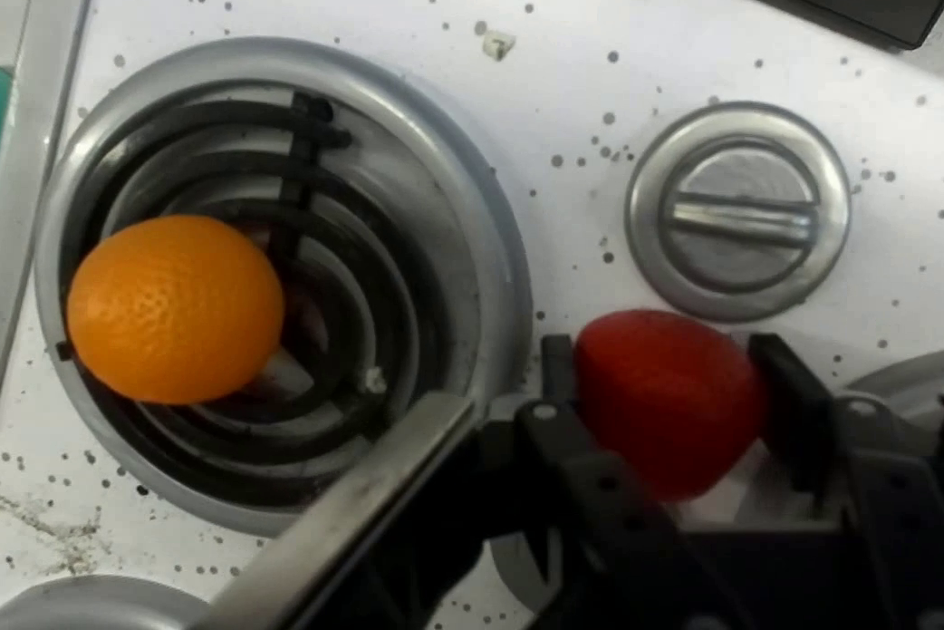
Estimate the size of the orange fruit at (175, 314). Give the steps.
Actual size: about 4.5 cm
Edge pixels: (175, 216), (175, 405)
Size in pixels = 405 - 216 = 189 px
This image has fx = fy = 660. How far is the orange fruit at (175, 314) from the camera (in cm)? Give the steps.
Distance = focal length * actual size / size in pixels = 660 * 4.5 / 189 = 15.7 cm
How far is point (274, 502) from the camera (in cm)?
18.6
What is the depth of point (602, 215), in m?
0.18
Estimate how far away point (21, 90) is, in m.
0.19
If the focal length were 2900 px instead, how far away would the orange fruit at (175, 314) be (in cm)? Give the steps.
Distance = focal length * actual size / size in pixels = 2900 * 4.5 / 189 = 69.0 cm
